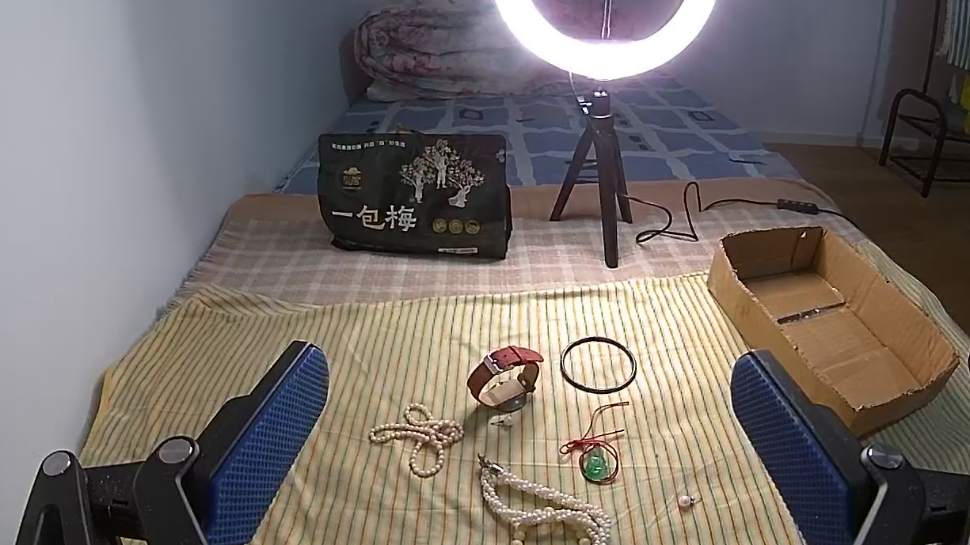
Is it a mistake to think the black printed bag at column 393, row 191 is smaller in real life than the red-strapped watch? yes
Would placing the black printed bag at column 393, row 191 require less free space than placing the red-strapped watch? no
